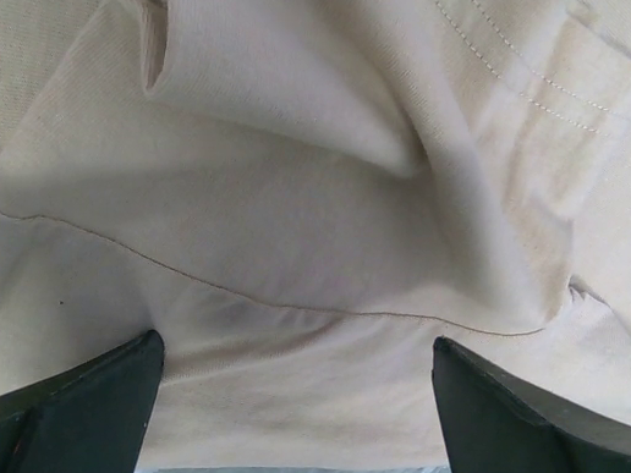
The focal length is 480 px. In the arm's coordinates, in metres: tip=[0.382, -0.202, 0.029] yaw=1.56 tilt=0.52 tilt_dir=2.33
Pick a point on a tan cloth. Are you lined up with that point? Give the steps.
Tan cloth: pixel (305, 185)
Going straight down, the gripper lands at: (275, 315)
Gap right in the image ~ 0.010 m
Gap up in the image ~ 0.045 m
Image right, in the arm's axes = (cos(yaw), sin(yaw)) = (cos(1.56), sin(1.56)) = (0.011, 1.000)
Image up, in the arm's axes = (-sin(yaw), cos(yaw)) = (-1.000, 0.011)
Move = gap right * image right + gap up * image up = 0.010 * (0.011, 1.000) + 0.045 * (-1.000, 0.011) = (-0.045, 0.010) m
New position = tip + move = (0.382, -0.202) + (-0.045, 0.010) = (0.337, -0.192) m
Length of the move = sqrt((-0.045)**2 + 0.010**2) = 0.046 m
Lined up (within 0.02 m)? 0.046 >= 0.02, so no
